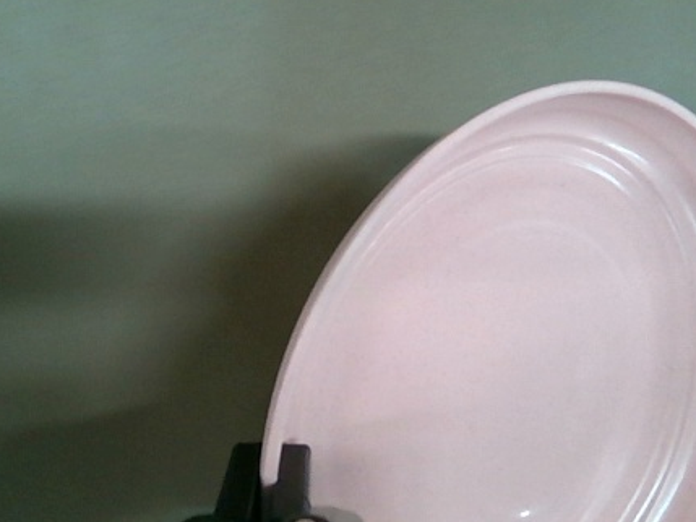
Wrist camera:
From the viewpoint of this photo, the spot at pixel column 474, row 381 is 0.194 m away.
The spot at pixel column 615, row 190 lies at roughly 0.201 m from the camera.
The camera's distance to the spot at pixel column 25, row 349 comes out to 0.189 m.
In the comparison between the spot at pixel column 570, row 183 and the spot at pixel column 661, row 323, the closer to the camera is the spot at pixel column 570, row 183.
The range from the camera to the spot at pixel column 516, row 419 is 0.204 m.
